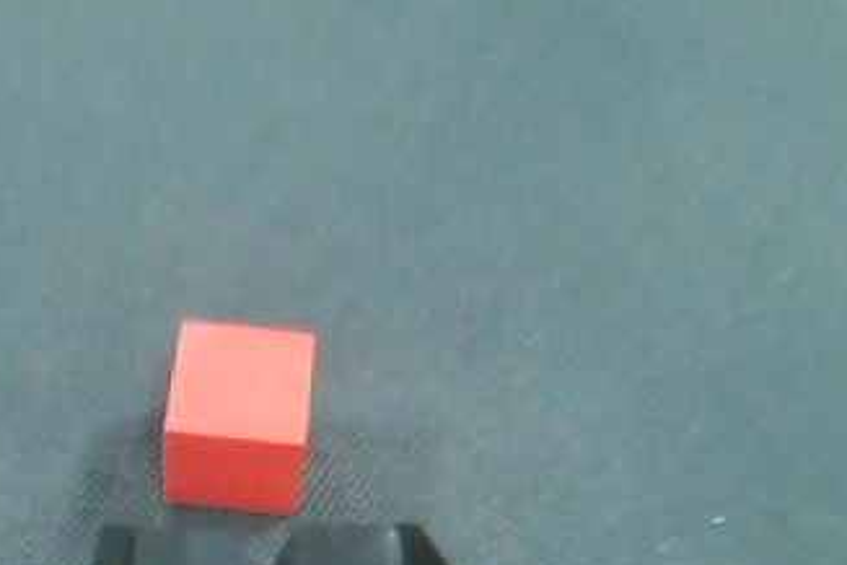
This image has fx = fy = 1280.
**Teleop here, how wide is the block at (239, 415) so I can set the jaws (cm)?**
3 centimeters

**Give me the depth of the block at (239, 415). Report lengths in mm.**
303 millimeters

